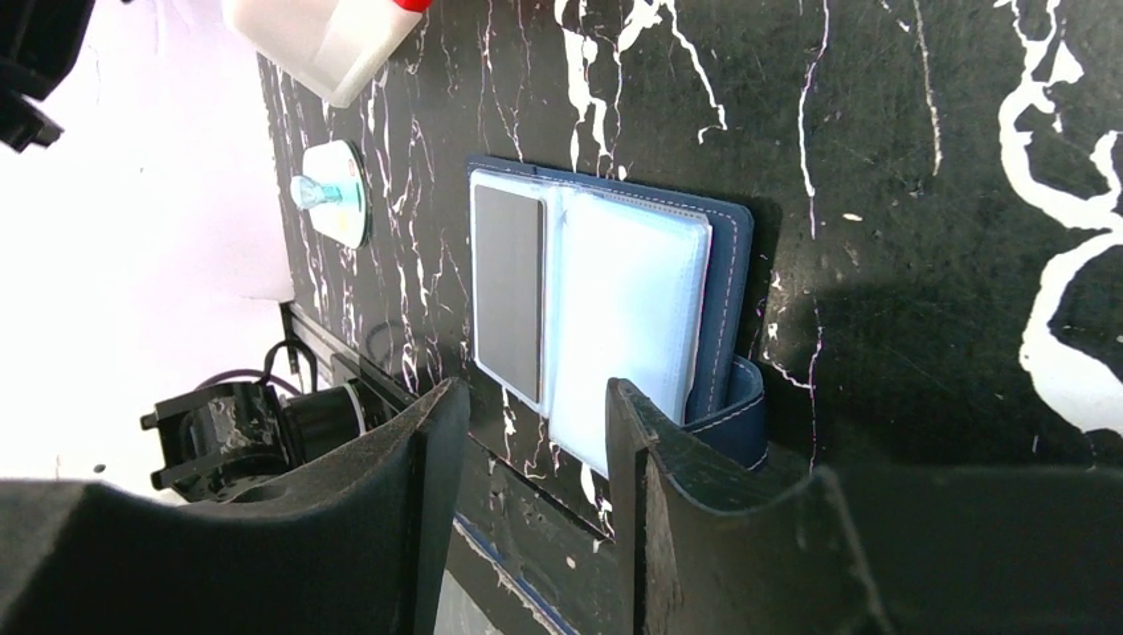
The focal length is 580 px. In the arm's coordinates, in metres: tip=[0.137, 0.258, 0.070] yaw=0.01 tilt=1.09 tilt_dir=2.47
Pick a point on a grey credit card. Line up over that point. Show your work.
Grey credit card: at (509, 214)
Going straight down, the gripper lands at: (658, 357)
Gap right in the image ≈ -0.089 m
Gap up in the image ≈ 0.036 m
Image right, in the arm's axes = (cos(yaw), sin(yaw)) = (cos(0.01), sin(0.01)) = (1.000, 0.010)
Image up, in the arm's axes = (-sin(yaw), cos(yaw)) = (-0.010, 1.000)
Move = gap right × image right + gap up × image up = -0.089 × (1.000, 0.010) + 0.036 × (-0.010, 1.000) = (-0.089, 0.035) m
New position = tip + move = (0.137, 0.258) + (-0.089, 0.035) = (0.048, 0.293) m
Length of the move = √((-0.089)² + 0.035²) = 0.096 m
Lined up before the move (within 0.02 m)? 0.096 ≥ 0.02, so no
